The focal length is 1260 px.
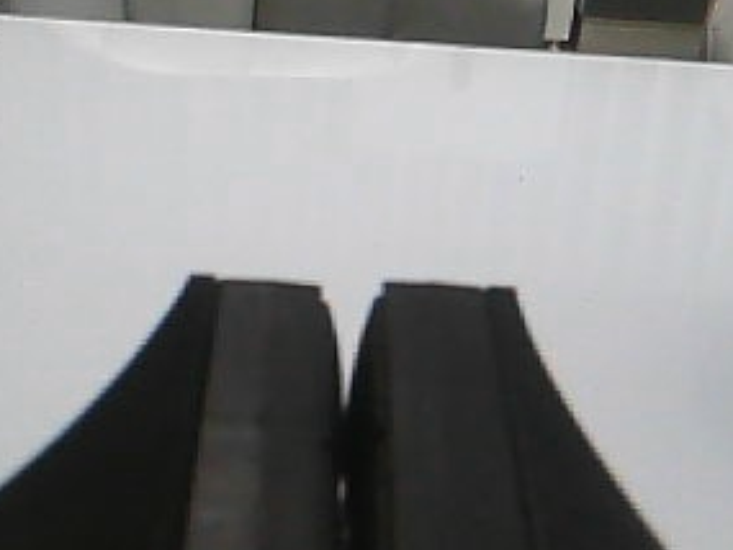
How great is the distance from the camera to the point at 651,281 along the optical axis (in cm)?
59.3

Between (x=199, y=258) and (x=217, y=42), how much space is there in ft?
1.093

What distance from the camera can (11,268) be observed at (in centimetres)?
55.9

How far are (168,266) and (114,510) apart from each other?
0.493m

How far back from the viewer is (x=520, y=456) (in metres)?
0.093

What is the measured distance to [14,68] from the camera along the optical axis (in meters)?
0.795

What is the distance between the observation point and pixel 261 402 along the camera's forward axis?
9.9 centimetres

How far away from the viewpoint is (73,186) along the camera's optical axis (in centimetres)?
64.0

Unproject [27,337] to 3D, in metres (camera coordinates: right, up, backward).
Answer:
(-0.135, -0.024, -0.511)

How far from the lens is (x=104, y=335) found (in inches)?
20.29

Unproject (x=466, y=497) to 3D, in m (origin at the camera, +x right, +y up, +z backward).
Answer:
(0.007, -0.015, -0.088)

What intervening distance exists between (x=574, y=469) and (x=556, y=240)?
1.769ft

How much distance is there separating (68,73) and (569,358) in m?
0.414

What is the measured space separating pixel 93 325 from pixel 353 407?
430 millimetres

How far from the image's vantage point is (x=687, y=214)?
664mm

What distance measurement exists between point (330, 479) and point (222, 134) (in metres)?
0.639

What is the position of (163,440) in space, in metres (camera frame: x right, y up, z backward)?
(-0.015, -0.012, -0.093)

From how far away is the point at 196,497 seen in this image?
0.087 metres
